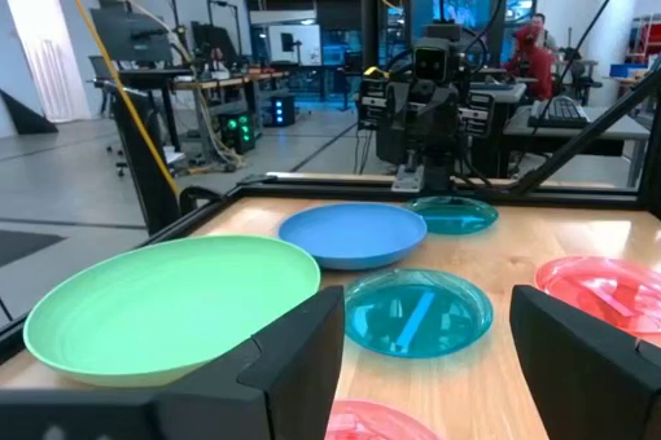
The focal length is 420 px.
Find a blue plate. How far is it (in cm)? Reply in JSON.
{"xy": [358, 237], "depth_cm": 59.6}
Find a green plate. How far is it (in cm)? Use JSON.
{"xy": [162, 306], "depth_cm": 44.1}
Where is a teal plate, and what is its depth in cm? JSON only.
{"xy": [419, 312], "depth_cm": 42.9}
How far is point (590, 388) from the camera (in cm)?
7.2
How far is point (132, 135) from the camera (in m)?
1.339
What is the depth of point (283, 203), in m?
0.750
